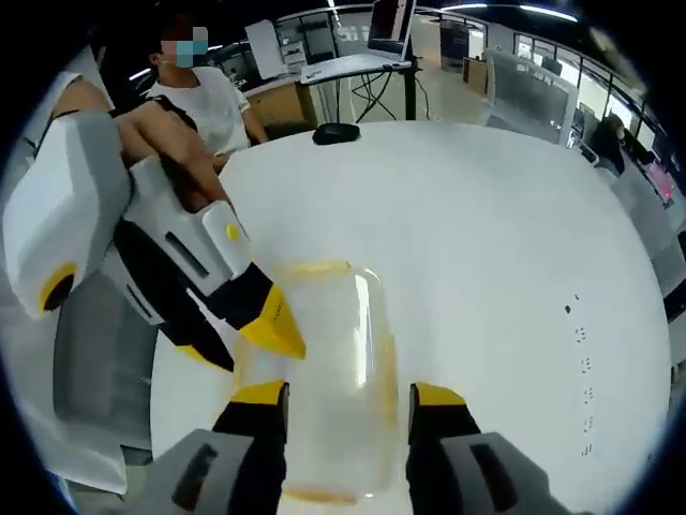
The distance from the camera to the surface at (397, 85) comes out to 138.8 centimeters.
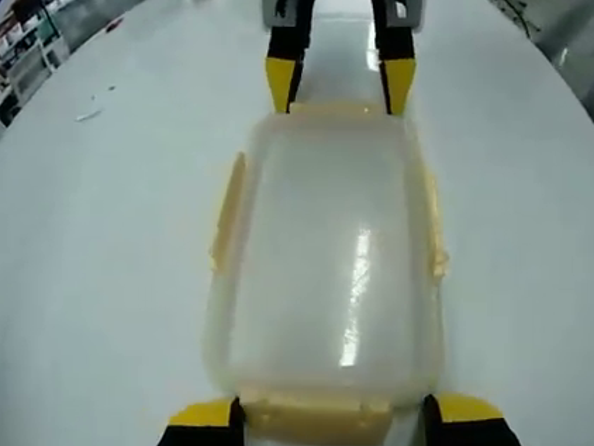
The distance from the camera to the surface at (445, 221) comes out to 15.5 centimeters.
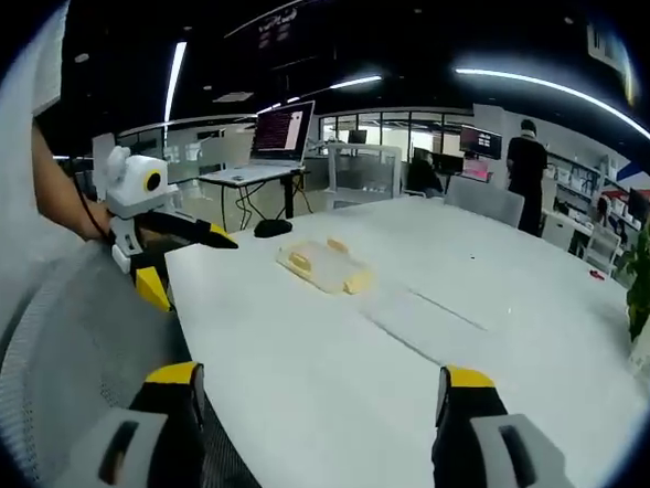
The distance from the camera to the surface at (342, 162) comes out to 132.5 centimeters.
